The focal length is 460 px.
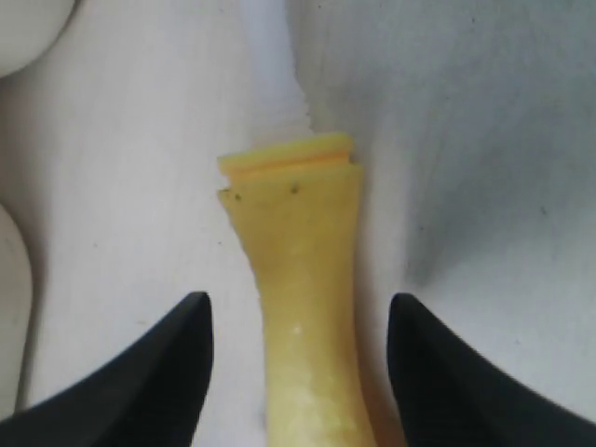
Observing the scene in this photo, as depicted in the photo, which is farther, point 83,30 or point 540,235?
point 83,30

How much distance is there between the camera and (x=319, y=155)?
0.11 m

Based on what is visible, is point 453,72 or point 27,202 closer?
point 453,72

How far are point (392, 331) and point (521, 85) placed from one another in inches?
2.90

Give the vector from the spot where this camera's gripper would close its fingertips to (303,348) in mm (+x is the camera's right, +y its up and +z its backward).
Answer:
(0, -5, 3)

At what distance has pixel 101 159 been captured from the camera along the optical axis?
0.17 meters

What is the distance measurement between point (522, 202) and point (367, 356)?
6.3cm

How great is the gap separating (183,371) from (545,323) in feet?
0.31

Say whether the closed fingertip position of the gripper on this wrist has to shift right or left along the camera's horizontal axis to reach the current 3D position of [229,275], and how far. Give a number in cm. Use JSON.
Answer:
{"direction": "left", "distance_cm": 2.4}

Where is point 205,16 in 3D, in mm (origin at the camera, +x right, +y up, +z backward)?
(-30, 60, -149)

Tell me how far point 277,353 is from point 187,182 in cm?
6.8

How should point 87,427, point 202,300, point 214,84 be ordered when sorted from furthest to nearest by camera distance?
point 214,84 → point 202,300 → point 87,427

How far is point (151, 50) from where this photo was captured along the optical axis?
0.516 feet

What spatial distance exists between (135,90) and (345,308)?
10.4 cm

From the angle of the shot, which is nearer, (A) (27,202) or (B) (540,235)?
(B) (540,235)

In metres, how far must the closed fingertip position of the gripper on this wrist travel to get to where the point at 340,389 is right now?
0.02

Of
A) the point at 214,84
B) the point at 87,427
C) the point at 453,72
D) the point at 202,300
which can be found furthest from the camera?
the point at 214,84

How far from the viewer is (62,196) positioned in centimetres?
17.3

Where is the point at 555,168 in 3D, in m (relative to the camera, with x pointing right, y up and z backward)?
(0.068, 0.009, -0.122)

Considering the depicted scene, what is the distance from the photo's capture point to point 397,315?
10.7 cm

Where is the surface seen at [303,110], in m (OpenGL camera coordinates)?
(0.002, 0.029, -0.142)

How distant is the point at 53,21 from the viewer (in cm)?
16.0

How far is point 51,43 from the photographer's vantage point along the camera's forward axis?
167mm

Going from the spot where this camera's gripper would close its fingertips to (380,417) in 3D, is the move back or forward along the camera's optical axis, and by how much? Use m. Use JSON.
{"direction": "forward", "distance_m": 0.020}

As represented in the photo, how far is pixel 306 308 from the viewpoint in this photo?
4.60 inches

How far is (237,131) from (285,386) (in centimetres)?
7.9

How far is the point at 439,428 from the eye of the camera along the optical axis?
8.2 cm
